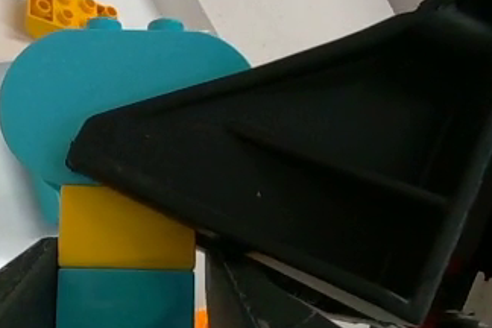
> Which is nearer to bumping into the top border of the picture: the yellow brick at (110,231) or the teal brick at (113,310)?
the yellow brick
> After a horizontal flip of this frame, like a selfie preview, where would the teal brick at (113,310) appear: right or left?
right
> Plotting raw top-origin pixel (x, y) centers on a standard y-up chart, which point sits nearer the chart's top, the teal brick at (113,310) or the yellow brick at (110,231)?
the teal brick
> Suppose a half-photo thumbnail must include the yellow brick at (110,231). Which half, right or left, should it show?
left
